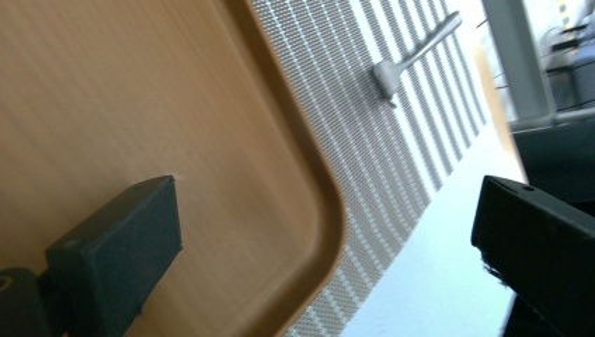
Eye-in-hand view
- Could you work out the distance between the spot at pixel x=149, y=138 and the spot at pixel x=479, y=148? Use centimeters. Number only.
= 28.5
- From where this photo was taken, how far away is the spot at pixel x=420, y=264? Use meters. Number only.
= 0.209
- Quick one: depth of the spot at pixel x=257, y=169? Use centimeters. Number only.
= 13.3
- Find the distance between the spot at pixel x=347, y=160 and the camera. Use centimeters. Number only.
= 17.2
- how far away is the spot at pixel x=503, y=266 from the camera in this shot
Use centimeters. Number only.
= 8.4
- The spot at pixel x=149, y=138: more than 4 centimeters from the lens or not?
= Yes
